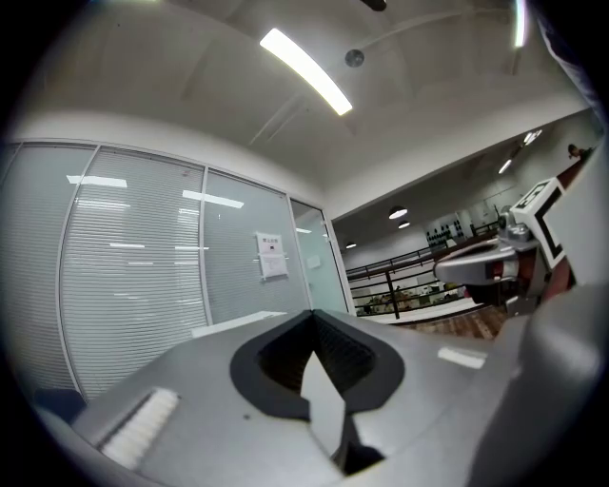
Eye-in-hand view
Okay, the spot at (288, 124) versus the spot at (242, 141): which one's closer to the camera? The spot at (242, 141) sits closer.
